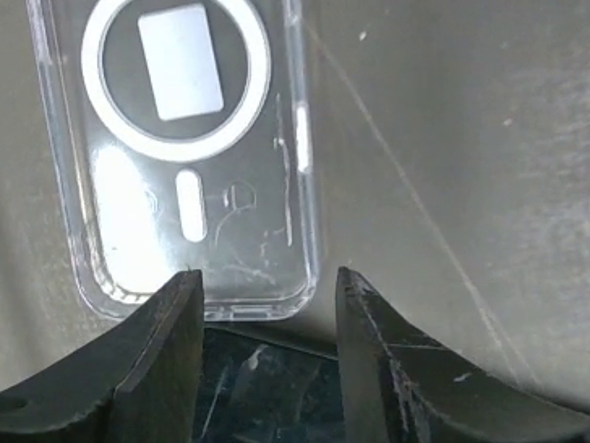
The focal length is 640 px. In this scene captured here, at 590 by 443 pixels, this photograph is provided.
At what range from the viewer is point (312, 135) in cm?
18.1

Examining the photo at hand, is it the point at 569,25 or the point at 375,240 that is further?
the point at 375,240

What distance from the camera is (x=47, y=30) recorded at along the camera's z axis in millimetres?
182

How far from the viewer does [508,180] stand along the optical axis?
0.585ft

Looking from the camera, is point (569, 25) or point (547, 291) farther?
point (547, 291)

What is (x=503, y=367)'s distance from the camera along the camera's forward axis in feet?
0.64

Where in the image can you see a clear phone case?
[166,59]

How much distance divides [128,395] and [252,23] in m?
0.12

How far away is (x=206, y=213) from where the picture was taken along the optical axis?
0.19 meters

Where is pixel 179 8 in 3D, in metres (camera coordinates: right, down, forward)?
(-0.033, -0.060, 0.176)

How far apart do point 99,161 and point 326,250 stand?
0.244ft

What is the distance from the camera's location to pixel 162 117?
0.18 meters

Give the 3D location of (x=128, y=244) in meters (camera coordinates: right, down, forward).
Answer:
(-0.053, 0.007, 0.198)

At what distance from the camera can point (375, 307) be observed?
11.8 centimetres

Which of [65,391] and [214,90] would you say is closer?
[65,391]

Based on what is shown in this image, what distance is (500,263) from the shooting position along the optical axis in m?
0.18

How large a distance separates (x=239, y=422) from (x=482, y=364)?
78mm
